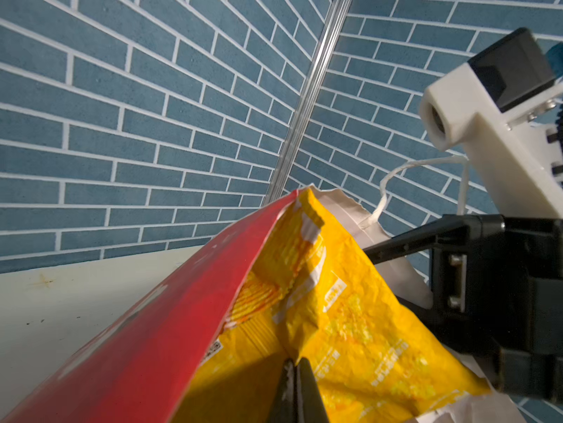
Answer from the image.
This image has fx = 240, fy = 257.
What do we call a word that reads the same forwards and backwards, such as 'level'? A word like that is called a palindrome.
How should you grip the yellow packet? Pinch it gently but firmly, since the packaging looks soft and crinkly and could slip or tear.
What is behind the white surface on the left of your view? A blue brick-patterned wall
What's the depth to point (297, 384)? 73 mm
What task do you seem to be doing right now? It looks like I'm handling soft, brightly coloured packaging, perhaps to pick it up or pack it, along with another robot arm.
Which one's nearer, point (301, 111) or point (241, 90)? point (241, 90)
Tell me the distance from the camera to the yellow packet at pixel (349, 311). 99 mm
Estimate the distance that separates point (516, 332) and the yellow packet at pixel (349, 311). 68 mm
